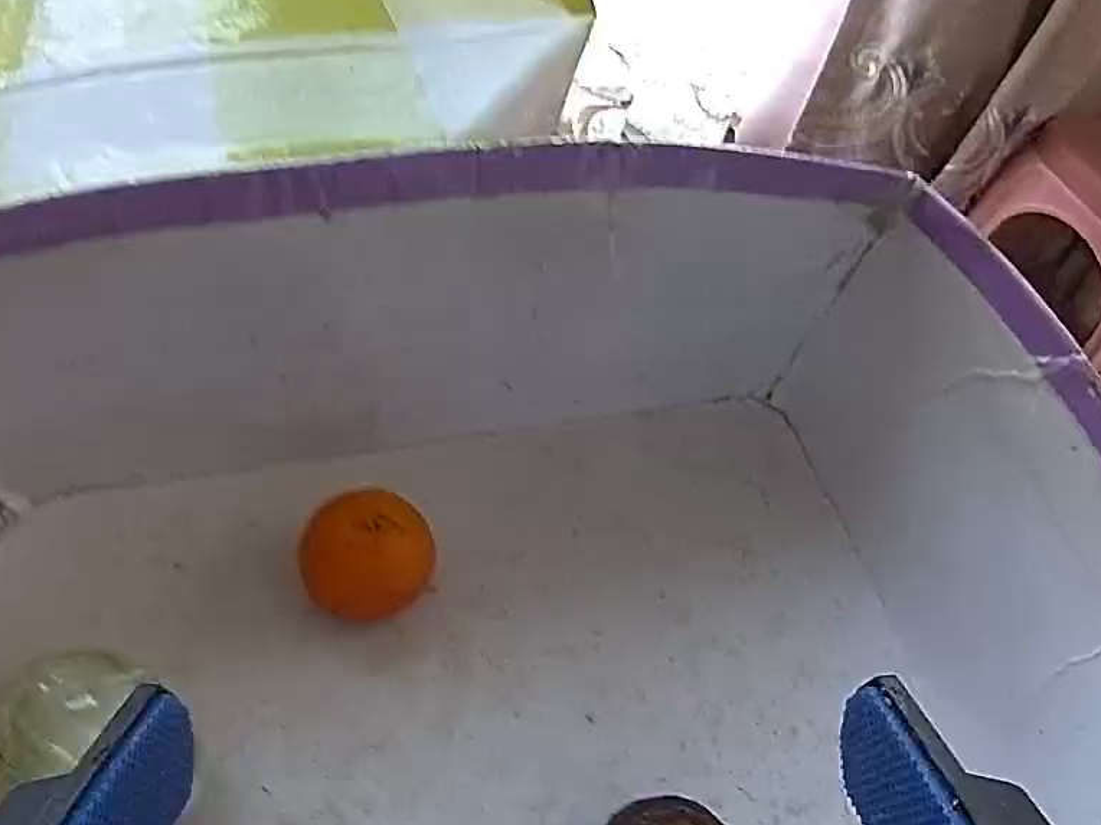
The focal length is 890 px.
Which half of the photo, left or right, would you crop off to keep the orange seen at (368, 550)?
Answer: right
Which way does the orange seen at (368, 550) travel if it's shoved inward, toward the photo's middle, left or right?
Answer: right
